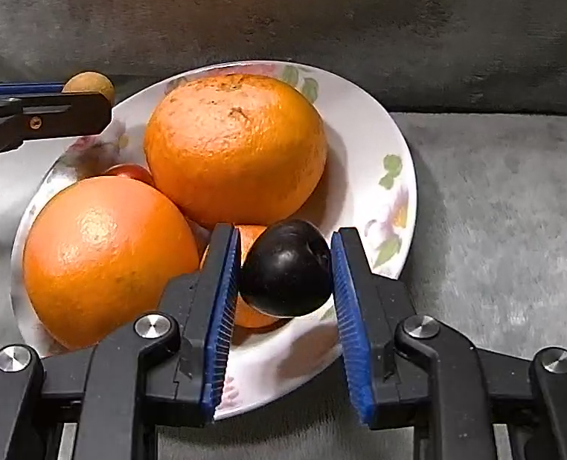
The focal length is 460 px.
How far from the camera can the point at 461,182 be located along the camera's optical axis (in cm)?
18.8

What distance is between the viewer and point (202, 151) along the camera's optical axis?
15.5 centimetres

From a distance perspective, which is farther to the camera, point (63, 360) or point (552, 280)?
point (552, 280)

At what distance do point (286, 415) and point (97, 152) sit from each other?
0.159 meters

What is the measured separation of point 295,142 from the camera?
0.161 metres

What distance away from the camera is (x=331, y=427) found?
0.480 ft

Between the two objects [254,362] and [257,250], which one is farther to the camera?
[254,362]

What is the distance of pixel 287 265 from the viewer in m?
0.111

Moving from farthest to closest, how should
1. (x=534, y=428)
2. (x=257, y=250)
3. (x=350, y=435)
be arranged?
(x=350, y=435)
(x=257, y=250)
(x=534, y=428)

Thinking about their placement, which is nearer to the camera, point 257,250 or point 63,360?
point 63,360

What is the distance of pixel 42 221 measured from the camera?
146 mm

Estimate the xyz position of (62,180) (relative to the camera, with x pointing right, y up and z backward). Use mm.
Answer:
(-113, 21, -214)

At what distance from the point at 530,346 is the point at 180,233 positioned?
128 millimetres

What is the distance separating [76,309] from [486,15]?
0.190 m

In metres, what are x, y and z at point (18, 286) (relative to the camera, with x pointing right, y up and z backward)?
(-0.114, -0.030, -0.176)

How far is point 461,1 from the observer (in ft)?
0.537

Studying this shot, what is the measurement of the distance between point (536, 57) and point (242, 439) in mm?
195

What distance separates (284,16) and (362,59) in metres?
0.042

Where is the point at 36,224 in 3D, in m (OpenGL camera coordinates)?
(-0.088, -0.002, -0.148)

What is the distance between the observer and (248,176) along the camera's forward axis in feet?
0.511

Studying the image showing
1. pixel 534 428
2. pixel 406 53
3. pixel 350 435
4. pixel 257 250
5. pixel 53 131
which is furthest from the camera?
pixel 406 53

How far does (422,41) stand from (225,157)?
106mm

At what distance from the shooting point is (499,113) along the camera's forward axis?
0.665ft
